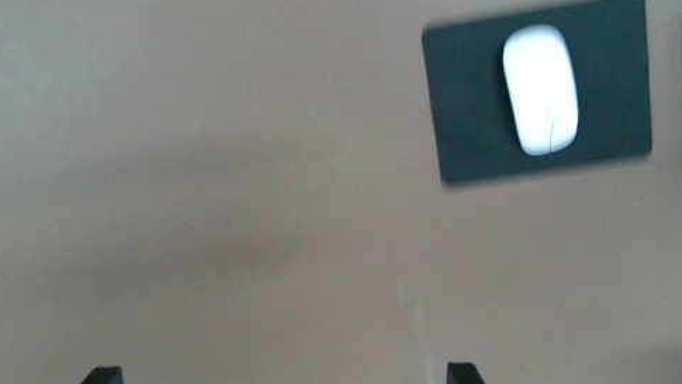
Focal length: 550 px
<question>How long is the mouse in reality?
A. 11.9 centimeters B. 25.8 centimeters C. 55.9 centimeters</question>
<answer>A</answer>
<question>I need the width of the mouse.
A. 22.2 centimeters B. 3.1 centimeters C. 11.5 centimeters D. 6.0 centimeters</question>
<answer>D</answer>
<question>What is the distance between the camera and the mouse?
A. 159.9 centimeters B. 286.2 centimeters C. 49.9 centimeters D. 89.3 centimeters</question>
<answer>C</answer>
